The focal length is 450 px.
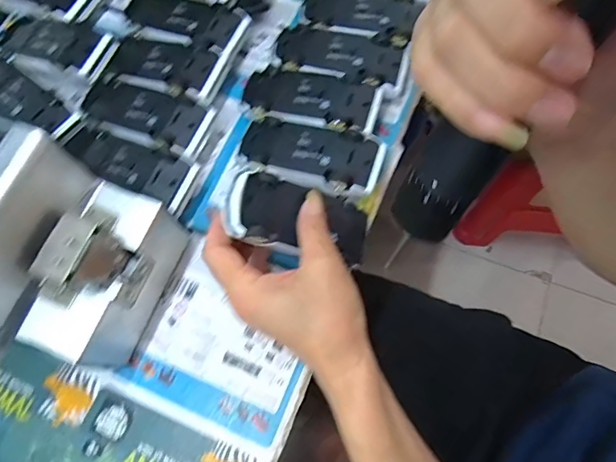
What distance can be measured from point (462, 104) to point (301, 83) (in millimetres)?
276

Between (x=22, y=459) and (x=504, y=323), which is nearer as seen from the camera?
(x=22, y=459)

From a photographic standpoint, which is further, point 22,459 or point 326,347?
point 22,459

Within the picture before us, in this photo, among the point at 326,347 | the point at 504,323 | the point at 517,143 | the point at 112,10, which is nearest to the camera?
the point at 517,143

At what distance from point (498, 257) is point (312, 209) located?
0.98m

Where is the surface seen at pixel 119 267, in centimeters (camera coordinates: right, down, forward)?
(-13.3, 2.6, 31.5)

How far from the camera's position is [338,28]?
438 millimetres

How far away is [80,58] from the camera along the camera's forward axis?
0.42 metres

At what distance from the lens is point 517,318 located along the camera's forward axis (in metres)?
1.23

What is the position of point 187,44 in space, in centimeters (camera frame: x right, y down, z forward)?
(-11.7, -18.1, 43.4)

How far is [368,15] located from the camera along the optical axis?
1.452 ft

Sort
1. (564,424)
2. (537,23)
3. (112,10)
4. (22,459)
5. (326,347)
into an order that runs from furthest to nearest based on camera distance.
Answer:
(112,10), (564,424), (22,459), (326,347), (537,23)

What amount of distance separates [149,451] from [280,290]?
6.98 inches

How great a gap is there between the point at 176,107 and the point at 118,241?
0.15 metres

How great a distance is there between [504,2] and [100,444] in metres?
0.39

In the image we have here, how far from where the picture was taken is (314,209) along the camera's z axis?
33.5cm

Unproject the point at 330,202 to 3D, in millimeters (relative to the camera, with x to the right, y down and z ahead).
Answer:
(18, -23, 369)

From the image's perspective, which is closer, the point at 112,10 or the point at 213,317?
the point at 213,317

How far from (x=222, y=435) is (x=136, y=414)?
0.07 meters

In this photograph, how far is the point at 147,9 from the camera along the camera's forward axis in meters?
0.47

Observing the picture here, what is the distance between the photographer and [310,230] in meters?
0.32

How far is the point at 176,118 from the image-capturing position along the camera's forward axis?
400mm

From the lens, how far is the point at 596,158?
0.752 ft
